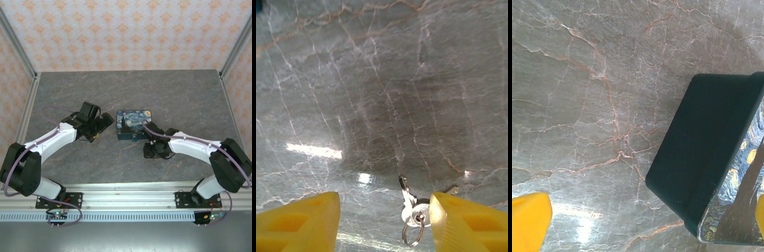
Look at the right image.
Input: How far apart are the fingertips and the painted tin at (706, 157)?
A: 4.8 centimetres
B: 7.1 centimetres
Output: B: 7.1 centimetres
